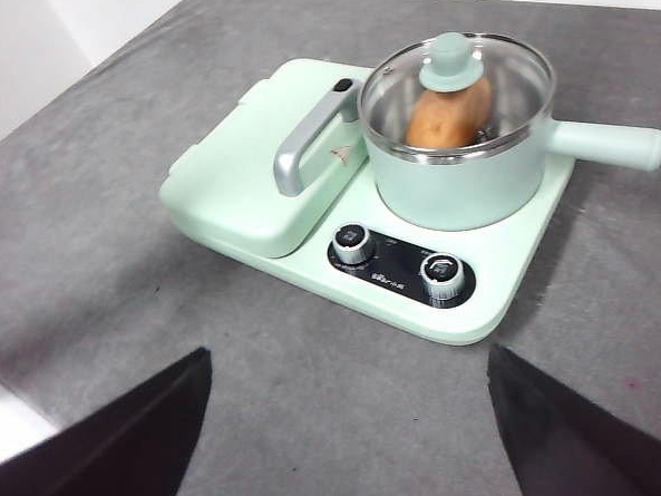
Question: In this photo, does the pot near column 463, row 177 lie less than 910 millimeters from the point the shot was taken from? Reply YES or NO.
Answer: YES

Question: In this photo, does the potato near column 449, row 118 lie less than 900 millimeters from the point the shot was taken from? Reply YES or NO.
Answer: YES

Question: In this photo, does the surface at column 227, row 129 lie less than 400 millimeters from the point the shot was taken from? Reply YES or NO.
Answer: NO

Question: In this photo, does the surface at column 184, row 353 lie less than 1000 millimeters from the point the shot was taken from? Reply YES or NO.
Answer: YES

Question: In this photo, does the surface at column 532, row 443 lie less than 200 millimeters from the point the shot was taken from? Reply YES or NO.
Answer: YES

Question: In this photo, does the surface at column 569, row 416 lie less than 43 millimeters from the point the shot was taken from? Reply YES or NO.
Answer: NO

